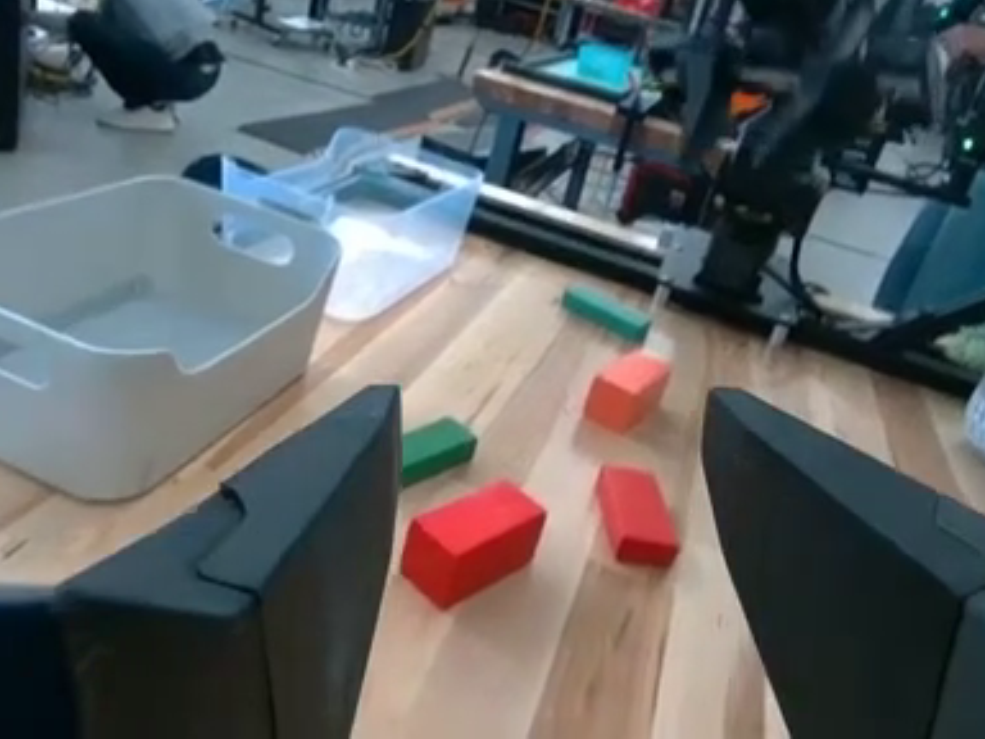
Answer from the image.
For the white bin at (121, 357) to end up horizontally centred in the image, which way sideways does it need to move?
Right.

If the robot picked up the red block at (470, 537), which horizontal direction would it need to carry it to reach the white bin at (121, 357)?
Left.

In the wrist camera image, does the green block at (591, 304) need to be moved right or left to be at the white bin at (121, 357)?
Left.

